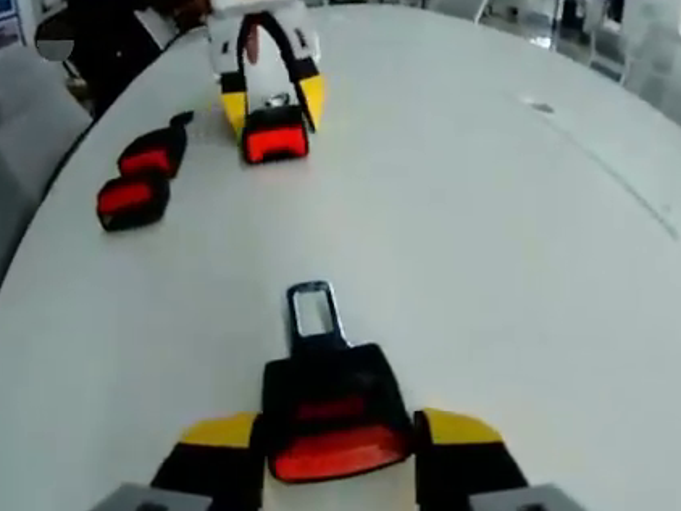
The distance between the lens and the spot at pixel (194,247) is 19.8 cm.
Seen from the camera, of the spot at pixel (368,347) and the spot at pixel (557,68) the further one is the spot at pixel (557,68).
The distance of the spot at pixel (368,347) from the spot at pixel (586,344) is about 12.2 cm.
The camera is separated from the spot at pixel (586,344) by 14.4 cm.
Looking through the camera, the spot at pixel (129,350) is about 14.7 cm away.
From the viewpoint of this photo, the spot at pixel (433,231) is 20.3 cm away.
